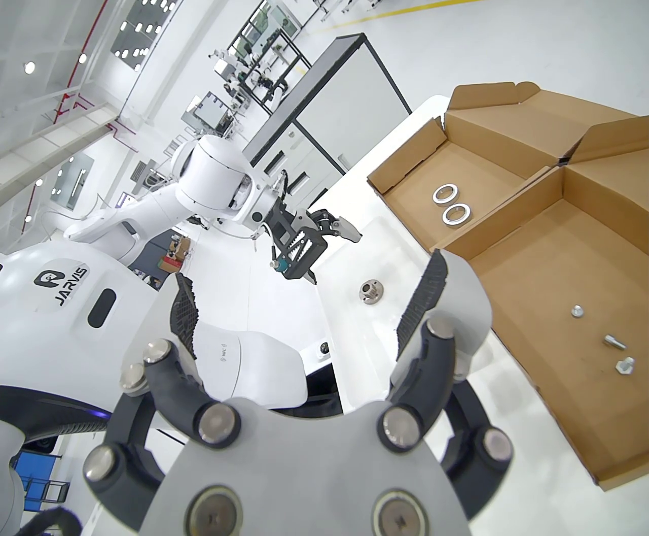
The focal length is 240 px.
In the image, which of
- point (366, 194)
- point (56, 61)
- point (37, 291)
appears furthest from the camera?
point (56, 61)

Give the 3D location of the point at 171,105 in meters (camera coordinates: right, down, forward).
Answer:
(-2.827, -3.213, 4.969)

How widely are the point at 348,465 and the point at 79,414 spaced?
445 millimetres

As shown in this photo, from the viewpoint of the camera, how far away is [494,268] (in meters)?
0.371

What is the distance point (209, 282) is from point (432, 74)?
12.578 ft

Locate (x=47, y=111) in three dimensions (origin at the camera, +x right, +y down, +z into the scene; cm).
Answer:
(-498.0, -287.1, 435.3)

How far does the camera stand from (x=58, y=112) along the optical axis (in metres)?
4.512

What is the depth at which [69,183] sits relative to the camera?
16.584 feet

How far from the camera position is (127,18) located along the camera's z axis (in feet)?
13.543

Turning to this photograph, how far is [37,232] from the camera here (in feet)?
15.668

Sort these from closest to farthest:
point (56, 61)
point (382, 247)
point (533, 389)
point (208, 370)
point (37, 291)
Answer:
point (533, 389) < point (37, 291) < point (208, 370) < point (382, 247) < point (56, 61)

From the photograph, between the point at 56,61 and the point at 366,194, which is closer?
the point at 366,194

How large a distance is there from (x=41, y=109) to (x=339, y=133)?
21.045ft

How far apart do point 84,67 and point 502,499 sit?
24.075 ft

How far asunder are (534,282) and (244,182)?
444mm

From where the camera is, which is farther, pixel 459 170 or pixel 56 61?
pixel 56 61

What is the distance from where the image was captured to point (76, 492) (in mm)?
2725

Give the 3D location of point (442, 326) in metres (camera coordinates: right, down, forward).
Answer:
(0.042, 0.021, 0.072)

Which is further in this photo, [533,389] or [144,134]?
[144,134]

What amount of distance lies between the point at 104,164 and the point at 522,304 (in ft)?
23.293

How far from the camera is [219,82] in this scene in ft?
15.648

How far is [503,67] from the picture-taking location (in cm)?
145.1

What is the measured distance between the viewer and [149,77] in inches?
182.44
